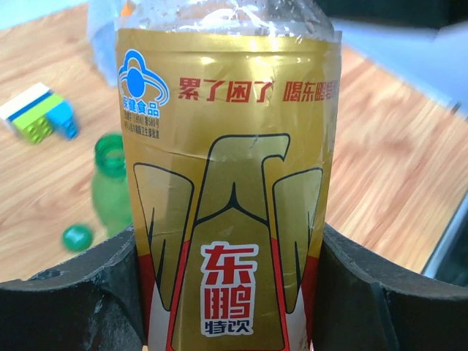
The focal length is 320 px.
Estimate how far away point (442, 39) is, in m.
0.573
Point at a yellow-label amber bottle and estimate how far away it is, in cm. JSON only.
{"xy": [229, 169], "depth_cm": 7.2}
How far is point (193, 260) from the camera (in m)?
0.079
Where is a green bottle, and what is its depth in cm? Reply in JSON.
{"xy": [110, 183], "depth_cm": 23.5}
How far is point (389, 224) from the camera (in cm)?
41.2
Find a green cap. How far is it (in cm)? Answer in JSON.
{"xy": [77, 237], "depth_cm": 33.6}
